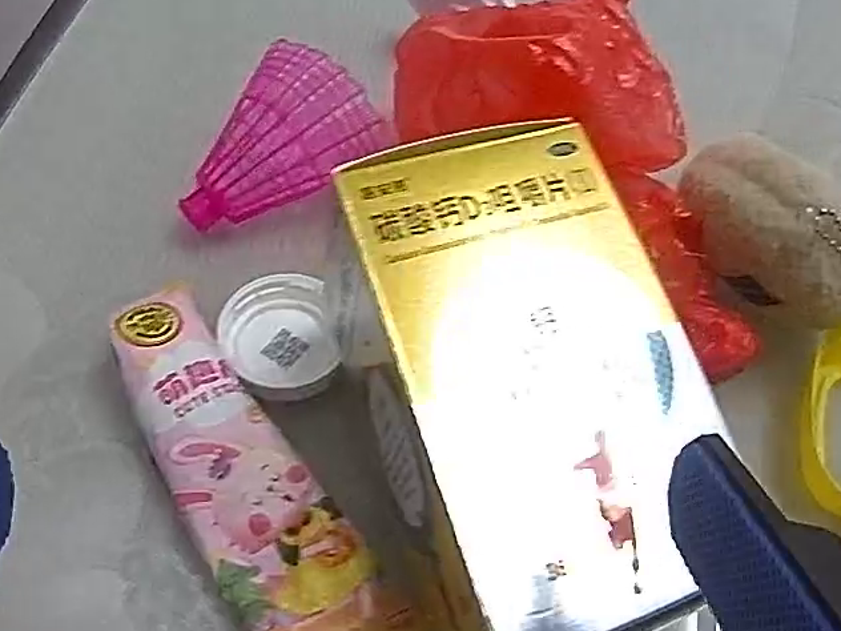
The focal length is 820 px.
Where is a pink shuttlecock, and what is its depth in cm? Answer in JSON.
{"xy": [300, 120], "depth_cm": 26.3}
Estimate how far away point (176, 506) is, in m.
0.21
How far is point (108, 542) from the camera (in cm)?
20.7
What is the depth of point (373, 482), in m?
0.22
